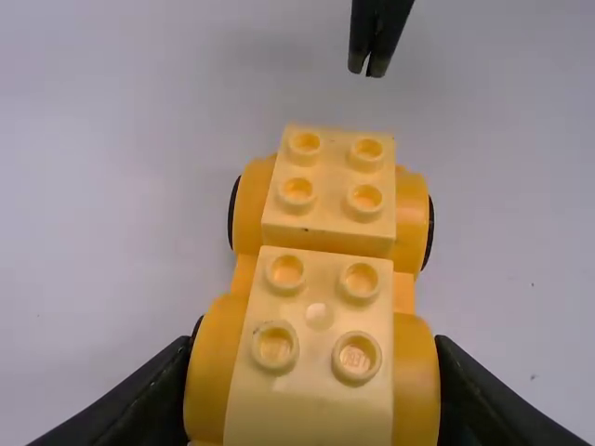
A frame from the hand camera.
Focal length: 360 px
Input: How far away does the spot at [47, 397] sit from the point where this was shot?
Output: 10.2 centimeters.
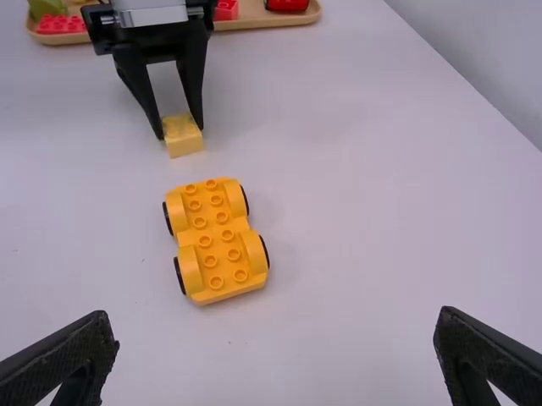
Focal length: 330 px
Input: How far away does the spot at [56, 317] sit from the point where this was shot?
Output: 21.5 centimeters.
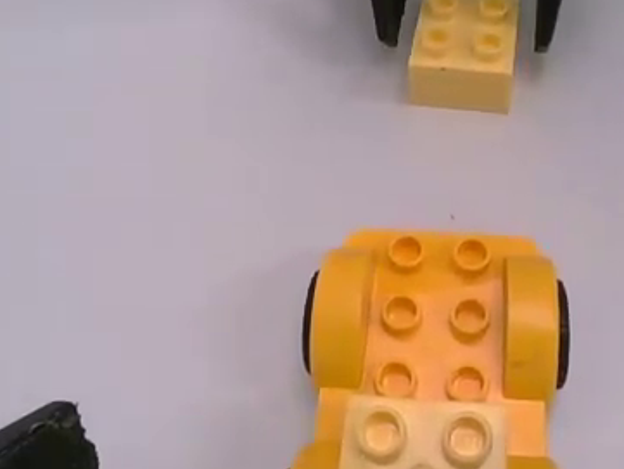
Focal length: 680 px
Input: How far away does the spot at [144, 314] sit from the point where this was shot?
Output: 19.6 centimeters.
